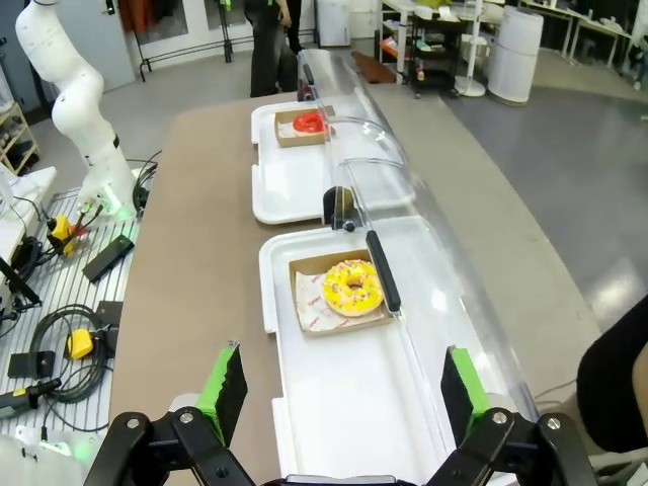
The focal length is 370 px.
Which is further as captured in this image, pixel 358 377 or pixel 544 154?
pixel 544 154

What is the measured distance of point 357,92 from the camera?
0.68 metres

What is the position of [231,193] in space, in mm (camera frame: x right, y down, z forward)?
(-192, -119, 736)

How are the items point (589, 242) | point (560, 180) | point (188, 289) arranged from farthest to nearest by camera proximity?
1. point (560, 180)
2. point (589, 242)
3. point (188, 289)

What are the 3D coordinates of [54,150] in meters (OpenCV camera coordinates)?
(-2.677, -1.001, 2.837)

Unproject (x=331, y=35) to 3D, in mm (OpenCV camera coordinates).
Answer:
(79, -2422, 3644)

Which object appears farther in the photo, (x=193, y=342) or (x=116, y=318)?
(x=116, y=318)

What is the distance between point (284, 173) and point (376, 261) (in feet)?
1.52

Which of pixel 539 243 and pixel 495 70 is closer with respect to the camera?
pixel 539 243

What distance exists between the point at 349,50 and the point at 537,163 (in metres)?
2.46

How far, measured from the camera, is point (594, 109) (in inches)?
115.05

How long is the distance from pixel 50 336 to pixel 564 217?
246.7 cm

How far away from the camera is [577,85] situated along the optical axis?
3.31 metres

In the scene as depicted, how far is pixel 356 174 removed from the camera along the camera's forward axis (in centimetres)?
48.9

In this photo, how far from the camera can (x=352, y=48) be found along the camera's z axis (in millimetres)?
3694

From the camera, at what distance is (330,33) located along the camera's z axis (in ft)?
11.89

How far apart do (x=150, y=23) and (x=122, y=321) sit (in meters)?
4.31

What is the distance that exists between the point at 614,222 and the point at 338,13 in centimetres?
337.0

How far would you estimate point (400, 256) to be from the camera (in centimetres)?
47.9

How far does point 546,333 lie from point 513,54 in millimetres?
2352

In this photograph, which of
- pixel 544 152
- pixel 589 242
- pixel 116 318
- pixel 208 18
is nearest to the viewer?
pixel 116 318

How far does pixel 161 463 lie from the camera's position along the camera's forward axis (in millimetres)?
90

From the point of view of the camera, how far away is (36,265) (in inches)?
31.23
